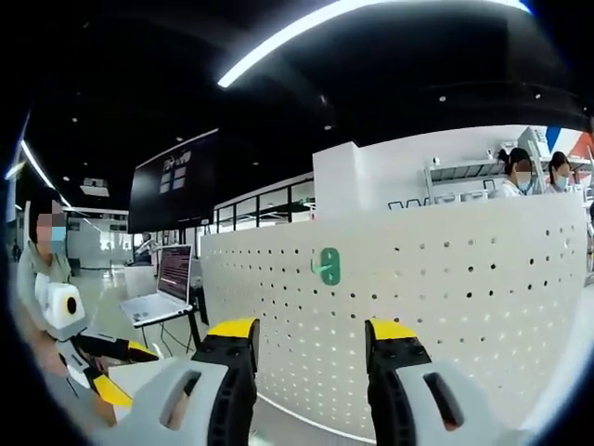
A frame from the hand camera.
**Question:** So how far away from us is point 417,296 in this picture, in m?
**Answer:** Somewhere near 0.167m.

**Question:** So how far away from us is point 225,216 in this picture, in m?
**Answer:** Somewhere near 5.590m.

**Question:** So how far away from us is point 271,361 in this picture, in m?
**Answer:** Somewhere near 0.285m.

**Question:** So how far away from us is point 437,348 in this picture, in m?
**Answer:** Somewhere near 0.145m.

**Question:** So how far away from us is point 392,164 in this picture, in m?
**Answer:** Somewhere near 2.530m.

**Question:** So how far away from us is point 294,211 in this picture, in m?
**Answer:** Somewhere near 4.204m.

